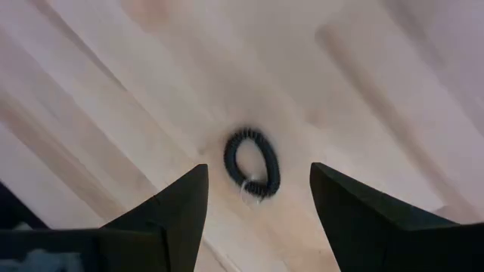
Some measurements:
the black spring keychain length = 2.3 inches
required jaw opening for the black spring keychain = 1.6 inches
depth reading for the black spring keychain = 7.7 inches
